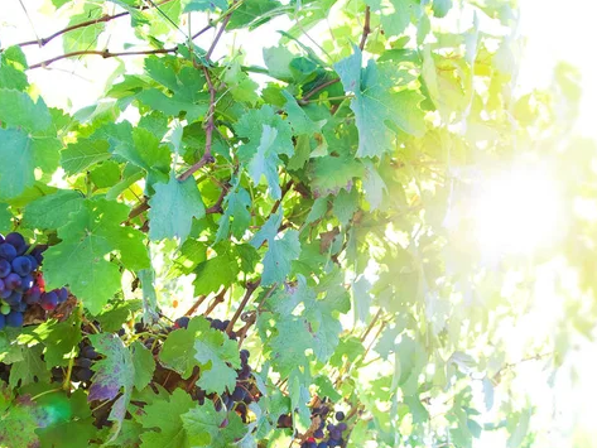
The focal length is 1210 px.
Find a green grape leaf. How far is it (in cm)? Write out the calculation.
Location: (94, 253)
Edge pixels: (72, 292), (121, 203)
Size in the image = sqrt((121 - 72)^2 + (292 - 203)^2) = 102 px
Real size: about 10.3 cm
Depth = focal length * real size / size in the image = 1210 * 10.3 / 102 = 122.2 cm
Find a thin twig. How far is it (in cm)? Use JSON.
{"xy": [90, 23], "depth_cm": 148.1}
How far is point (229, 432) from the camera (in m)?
1.391
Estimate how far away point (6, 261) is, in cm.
120.0
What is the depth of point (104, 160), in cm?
130.9
